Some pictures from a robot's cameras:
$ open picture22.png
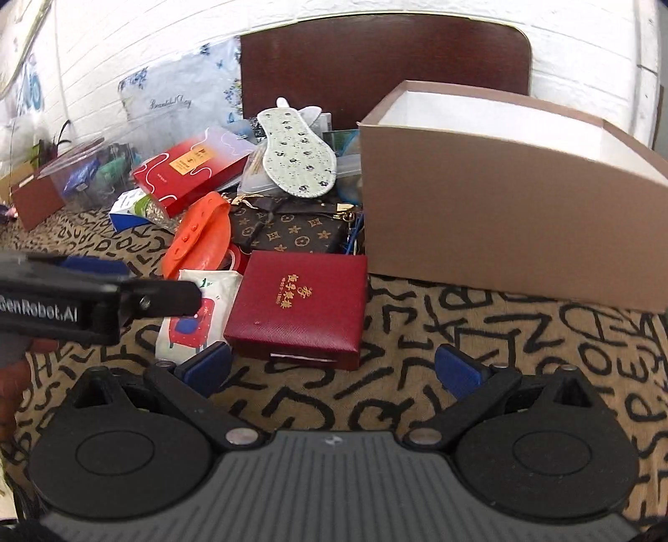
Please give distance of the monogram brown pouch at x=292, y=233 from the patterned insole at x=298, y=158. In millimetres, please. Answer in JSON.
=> {"estimate_mm": 103}
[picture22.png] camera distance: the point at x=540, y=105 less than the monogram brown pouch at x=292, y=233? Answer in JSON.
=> {"estimate": false}
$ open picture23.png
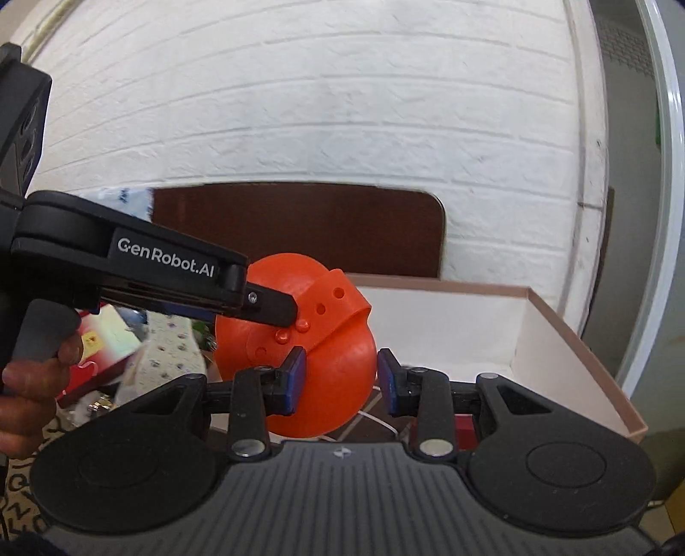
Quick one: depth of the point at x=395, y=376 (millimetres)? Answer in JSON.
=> {"estimate_mm": 104}
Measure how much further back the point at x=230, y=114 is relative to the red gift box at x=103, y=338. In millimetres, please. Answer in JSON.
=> {"estimate_mm": 145}
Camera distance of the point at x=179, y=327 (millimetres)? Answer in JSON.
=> {"estimate_mm": 334}
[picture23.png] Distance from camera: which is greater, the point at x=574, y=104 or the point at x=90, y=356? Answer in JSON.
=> {"estimate": "point at x=574, y=104"}
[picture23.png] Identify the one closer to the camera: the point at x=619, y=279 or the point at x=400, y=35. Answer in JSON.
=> {"estimate": "point at x=400, y=35"}
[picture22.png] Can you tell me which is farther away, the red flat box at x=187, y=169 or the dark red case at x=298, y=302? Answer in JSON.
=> {"estimate": "red flat box"}
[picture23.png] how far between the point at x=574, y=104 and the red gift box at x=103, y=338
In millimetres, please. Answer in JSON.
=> {"estimate_mm": 698}
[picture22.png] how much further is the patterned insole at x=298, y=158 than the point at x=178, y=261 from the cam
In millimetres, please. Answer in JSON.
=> {"estimate_mm": 59}
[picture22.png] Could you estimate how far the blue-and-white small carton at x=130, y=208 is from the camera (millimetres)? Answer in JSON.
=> {"estimate_mm": 342}
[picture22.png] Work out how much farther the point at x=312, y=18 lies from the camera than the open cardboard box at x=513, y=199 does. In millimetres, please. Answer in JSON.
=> {"estimate_mm": 234}
